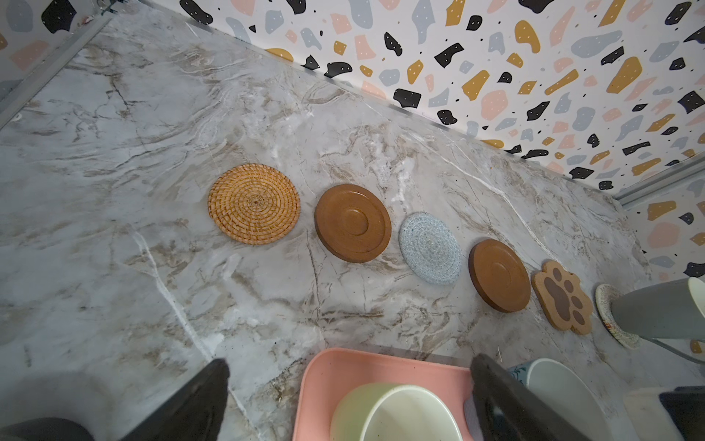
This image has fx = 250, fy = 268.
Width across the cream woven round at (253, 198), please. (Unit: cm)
Approximately 10.4 cm.

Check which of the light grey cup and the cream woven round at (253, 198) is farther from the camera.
The light grey cup.

